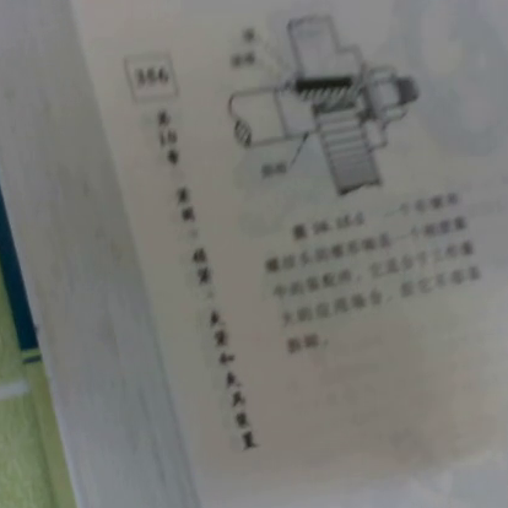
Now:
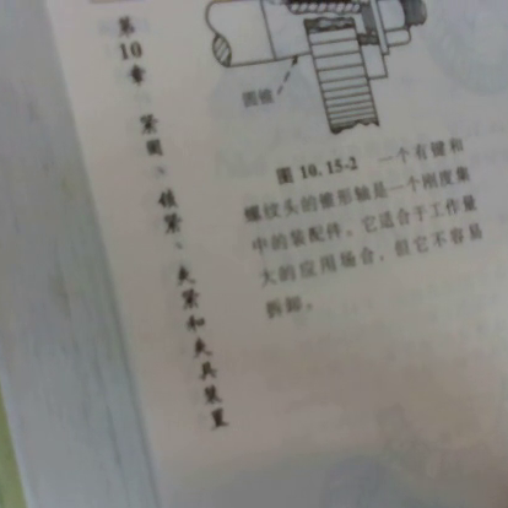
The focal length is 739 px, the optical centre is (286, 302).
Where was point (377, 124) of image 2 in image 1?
[379, 185]
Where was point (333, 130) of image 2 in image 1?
[340, 192]
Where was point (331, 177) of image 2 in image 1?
[341, 231]
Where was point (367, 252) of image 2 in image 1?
[376, 294]
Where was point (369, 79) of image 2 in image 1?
[371, 148]
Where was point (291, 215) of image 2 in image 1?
[306, 265]
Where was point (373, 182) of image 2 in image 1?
[379, 233]
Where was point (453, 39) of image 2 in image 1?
[444, 112]
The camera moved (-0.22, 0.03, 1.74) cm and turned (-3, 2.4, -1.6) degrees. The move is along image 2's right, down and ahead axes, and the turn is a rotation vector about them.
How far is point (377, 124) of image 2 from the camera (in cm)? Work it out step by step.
Same point in image 1: (379, 185)
Lens distortion: small
Without the rotation = (379, 185) rotated by (3, -2.4, 1.6) degrees = (352, 148)
Disparity in x = 352 - 377 = -25 px
Pixels from centre = 352 - 286 = 66 px
Depth = (focal length * move right - pixels from centre * move ahead) / disparity = (739 * (-0.22) - 66 * 1.74) / (-25) = (-162.58 - 114.84) / (-25) = -277.42 / (-25) = 11.1 cm
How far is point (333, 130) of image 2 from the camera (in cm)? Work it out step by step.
Same point in image 1: (340, 192)
Lens distortion: small
Without the rotation = (340, 192) rotated by (3, -2.4, 1.6) degrees = (313, 154)
Disparity in y = 154 - 130 = 24 px
Pixels from centre = 154 - 302 = -148 px
Depth = (focal length * move down - pixels from centre * move ahead) / disparity = (739 * 0.03 - (-148) * 1.74) / 24 = (22.17 - (-257.52)) / 24 = 279.69 / 24 = 11.7 cm
